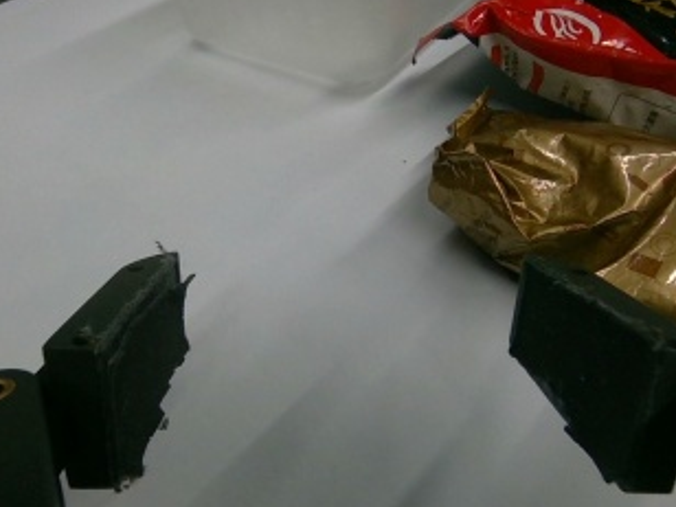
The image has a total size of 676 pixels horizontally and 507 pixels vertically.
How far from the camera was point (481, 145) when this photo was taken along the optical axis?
153 millimetres

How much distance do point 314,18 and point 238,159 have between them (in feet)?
0.226

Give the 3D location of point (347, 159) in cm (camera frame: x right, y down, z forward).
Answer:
(0.4, -3.9, 19.9)

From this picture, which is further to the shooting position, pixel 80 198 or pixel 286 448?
pixel 80 198

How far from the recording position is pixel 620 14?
0.644 feet

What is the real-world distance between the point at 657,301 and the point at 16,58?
330 millimetres

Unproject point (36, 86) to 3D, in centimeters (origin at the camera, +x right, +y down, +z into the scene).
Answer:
(-16.3, -9.0, 24.6)

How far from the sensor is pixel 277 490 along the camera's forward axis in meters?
0.120

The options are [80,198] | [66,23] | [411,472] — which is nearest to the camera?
[411,472]

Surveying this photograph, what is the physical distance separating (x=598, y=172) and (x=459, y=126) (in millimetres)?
47

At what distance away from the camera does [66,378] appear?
6.2cm

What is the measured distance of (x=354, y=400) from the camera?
0.440 ft

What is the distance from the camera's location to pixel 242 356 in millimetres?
143

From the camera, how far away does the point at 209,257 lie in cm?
16.7

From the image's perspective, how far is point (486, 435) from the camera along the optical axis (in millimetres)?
128

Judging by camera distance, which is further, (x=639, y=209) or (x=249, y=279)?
(x=249, y=279)

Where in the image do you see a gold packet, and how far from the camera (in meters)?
[613, 209], 0.127 meters

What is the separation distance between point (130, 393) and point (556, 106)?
0.211 m
